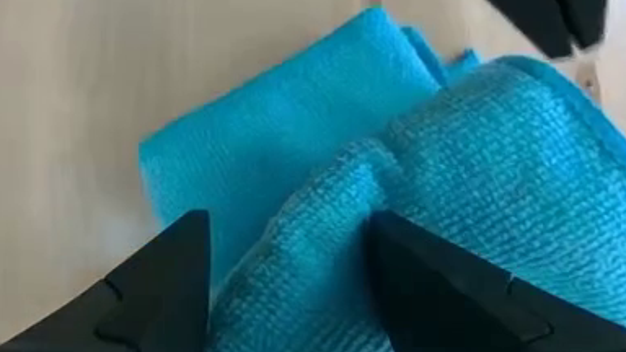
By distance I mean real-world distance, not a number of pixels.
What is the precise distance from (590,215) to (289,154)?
7.0 centimetres

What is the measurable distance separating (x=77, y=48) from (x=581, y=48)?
13.4 centimetres

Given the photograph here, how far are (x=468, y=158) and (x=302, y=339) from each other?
48mm

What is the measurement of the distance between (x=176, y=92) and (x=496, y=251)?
101mm

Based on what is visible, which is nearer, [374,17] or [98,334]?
[98,334]

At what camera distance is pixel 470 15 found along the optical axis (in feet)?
0.589

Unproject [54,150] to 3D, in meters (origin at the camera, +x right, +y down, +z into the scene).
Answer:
(-0.077, -0.007, 0.150)

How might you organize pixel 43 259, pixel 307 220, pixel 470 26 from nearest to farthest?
1. pixel 307 220
2. pixel 43 259
3. pixel 470 26

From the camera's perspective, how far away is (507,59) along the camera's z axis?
0.121 metres

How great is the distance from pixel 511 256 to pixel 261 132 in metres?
0.069

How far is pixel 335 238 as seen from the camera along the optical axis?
10.1 centimetres

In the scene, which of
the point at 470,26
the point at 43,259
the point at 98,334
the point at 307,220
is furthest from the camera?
the point at 470,26

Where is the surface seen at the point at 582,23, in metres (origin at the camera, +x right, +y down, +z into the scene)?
(0.051, -0.029, 0.104)

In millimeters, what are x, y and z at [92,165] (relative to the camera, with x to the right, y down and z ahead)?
(-66, -3, 151)

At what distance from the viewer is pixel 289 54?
167mm

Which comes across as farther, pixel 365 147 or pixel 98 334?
pixel 365 147

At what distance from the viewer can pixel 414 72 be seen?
0.153m

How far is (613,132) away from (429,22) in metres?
0.080

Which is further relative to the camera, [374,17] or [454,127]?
[374,17]

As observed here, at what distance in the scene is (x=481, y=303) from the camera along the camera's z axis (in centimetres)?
7.0

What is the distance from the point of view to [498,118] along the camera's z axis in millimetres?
112

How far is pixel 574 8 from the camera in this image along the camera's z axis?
0.334 ft

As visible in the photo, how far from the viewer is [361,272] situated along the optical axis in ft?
0.332
